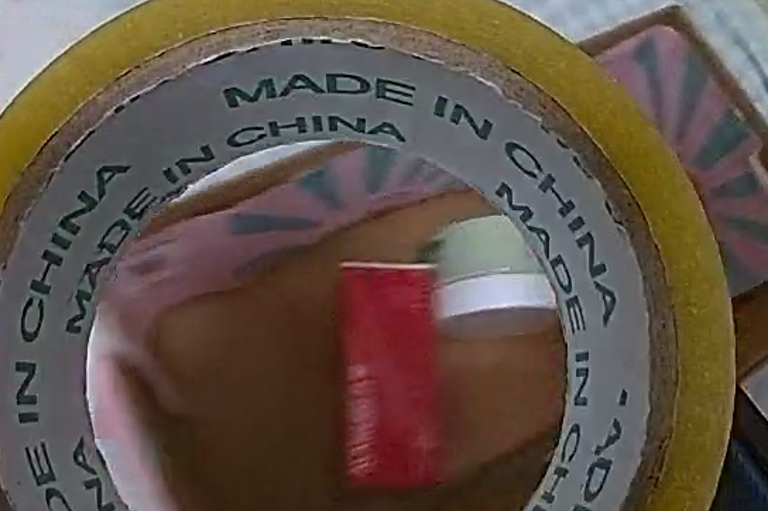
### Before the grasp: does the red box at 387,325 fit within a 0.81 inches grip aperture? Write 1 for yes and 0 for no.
0

